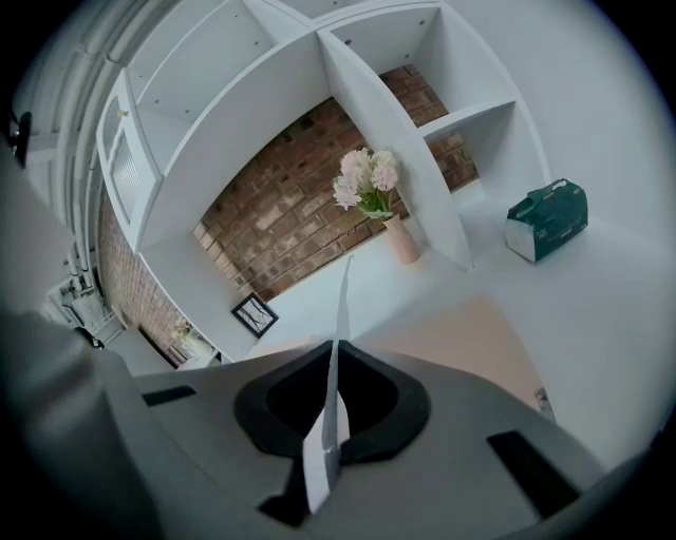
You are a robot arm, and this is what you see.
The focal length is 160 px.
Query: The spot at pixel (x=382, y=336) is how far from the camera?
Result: 265 mm
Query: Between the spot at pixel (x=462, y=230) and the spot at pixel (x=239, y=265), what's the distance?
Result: 772 mm
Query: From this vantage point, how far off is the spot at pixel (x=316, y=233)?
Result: 563 mm
